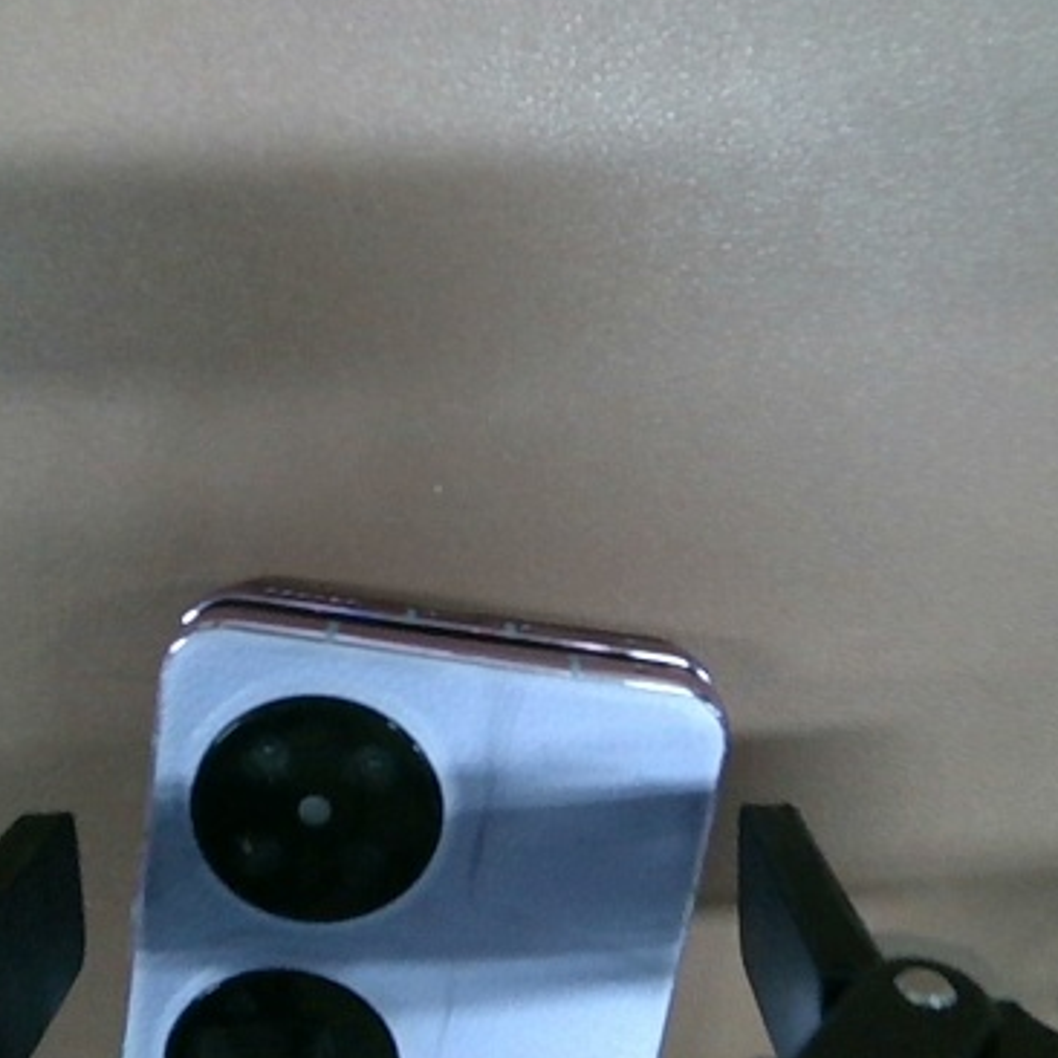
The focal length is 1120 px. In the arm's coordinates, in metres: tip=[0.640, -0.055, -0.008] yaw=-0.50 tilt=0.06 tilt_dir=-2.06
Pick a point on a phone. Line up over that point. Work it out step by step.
Phone: pixel (429, 819)
Where the gripper would land: (410, 828)
Offset right in the picture: about 0.004 m
Offset up in the picture: about 0.011 m
Picture right, in the arm's axes = (cos(yaw), sin(yaw)) = (cos(-0.50), sin(-0.50)) = (0.878, -0.479)
Picture up, in the arm's axes = (-sin(yaw), cos(yaw)) = (0.479, 0.878)
Move = offset right * picture right + offset up * picture up = 0.004 * (0.878, -0.479) + 0.011 * (0.479, 0.878) = (0.009, 0.008) m
New position = tip + move = (0.640, -0.055) + (0.009, 0.008) = (0.649, -0.047) m
Length of the move = sqrt(0.009^2 + 0.008^2) = 0.012 m
Lined up before moving (within 0.02 m)? 0.012 < 0.02, so yes
